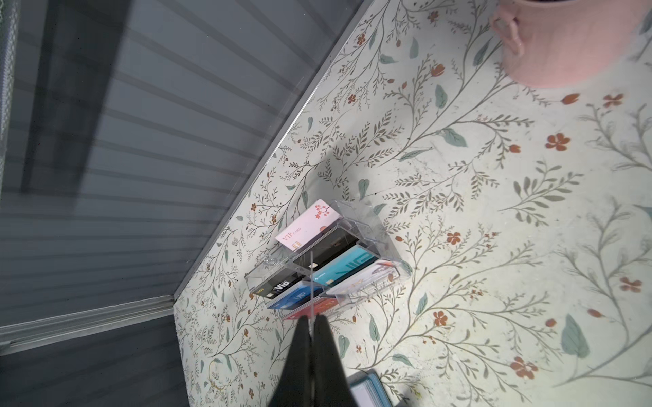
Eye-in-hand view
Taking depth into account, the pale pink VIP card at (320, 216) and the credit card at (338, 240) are 4 centimeters apart.
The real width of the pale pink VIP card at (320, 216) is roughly 3 centimeters.
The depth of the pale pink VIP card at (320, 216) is 27 centimeters.
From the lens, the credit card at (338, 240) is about 28 centimeters away.
